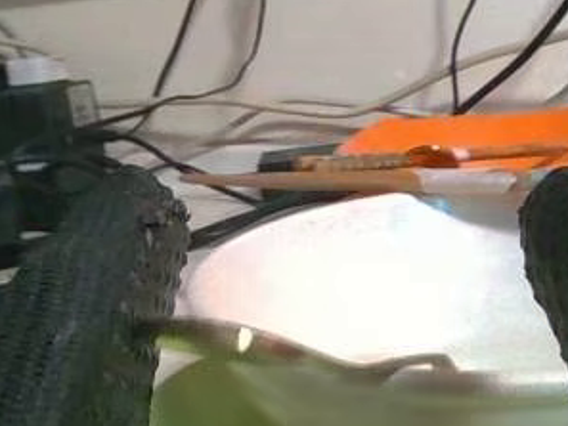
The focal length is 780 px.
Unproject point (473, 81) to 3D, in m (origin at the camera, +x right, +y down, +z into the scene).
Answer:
(0.150, -0.105, 0.608)

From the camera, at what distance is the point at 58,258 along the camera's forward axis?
0.078 meters

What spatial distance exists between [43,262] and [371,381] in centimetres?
8.1

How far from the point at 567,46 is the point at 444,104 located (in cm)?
11.1

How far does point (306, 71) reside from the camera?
663 millimetres

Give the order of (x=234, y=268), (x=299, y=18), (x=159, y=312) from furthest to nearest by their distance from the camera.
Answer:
(x=299, y=18) → (x=234, y=268) → (x=159, y=312)

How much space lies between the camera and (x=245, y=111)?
2.170 ft

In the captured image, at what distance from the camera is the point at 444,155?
38.0cm

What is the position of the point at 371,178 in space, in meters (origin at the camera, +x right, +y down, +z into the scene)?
(0.035, -0.014, 0.304)

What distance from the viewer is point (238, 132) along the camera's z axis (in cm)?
67.0

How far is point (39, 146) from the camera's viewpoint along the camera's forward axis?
0.600 metres

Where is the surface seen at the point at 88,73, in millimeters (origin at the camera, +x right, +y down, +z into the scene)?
(-180, -128, 706)

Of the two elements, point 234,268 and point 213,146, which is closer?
point 234,268

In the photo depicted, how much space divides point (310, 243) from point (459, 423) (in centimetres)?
13.7

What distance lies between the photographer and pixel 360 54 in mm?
648

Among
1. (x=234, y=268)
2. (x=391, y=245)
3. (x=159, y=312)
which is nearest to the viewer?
(x=159, y=312)

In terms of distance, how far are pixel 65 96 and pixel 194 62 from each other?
122 mm

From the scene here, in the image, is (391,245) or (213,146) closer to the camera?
(391,245)

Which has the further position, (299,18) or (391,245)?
(299,18)

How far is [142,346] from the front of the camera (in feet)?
0.264

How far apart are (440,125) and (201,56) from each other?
0.255 m

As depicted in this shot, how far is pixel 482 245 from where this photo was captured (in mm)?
283

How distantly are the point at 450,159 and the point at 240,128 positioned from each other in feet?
1.048
